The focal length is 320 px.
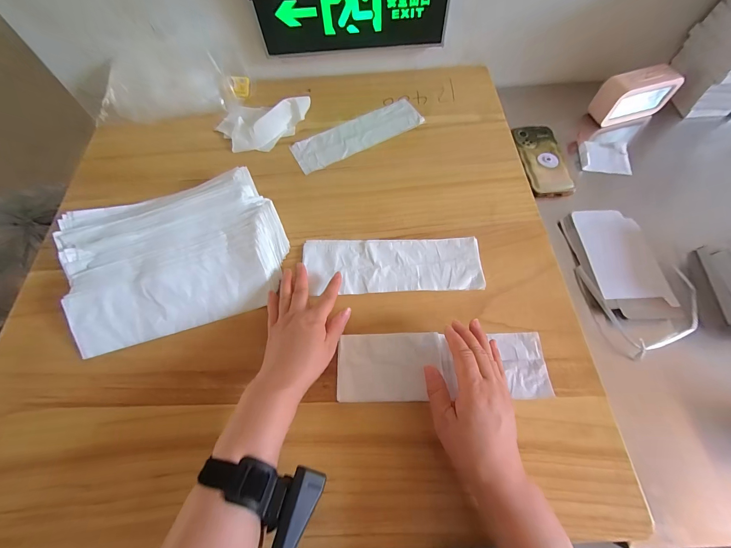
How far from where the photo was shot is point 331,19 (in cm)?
55.1

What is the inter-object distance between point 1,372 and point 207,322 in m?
0.25

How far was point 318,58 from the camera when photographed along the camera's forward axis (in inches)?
25.47

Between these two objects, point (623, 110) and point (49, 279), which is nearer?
point (49, 279)

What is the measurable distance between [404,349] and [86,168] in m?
0.63

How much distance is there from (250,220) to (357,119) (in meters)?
0.30

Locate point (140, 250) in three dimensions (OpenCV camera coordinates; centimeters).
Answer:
(-30.8, -3.2, 43.4)

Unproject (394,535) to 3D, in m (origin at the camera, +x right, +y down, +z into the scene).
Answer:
(0.029, 0.263, 0.318)

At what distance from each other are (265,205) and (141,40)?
435mm

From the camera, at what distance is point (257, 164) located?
1.810 ft

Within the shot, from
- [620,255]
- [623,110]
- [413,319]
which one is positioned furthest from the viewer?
[623,110]

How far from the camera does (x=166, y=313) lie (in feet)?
1.39

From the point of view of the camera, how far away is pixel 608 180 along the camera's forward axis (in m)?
0.76

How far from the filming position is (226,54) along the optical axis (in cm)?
59.8

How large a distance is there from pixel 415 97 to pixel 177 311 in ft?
1.84

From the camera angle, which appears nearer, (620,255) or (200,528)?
(200,528)

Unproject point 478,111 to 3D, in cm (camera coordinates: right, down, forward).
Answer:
(21.2, -30.7, 59.7)

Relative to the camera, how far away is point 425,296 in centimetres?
43.3

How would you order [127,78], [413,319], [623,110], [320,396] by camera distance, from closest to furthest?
1. [320,396]
2. [413,319]
3. [127,78]
4. [623,110]

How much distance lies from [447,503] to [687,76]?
2.821 feet

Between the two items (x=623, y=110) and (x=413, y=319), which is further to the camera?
(x=623, y=110)

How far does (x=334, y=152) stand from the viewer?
55.6 centimetres

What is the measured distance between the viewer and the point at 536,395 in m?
0.37
